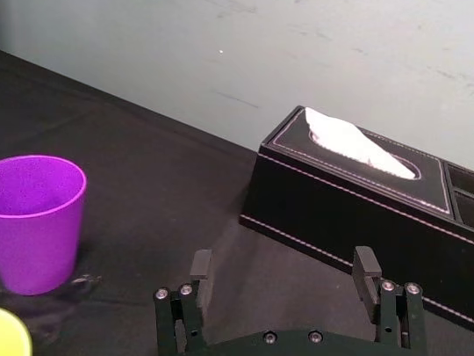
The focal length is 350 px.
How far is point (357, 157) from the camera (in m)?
0.325
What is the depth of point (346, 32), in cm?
61.9
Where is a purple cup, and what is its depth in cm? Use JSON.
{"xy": [28, 223], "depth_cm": 19.9}
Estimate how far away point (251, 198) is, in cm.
33.4
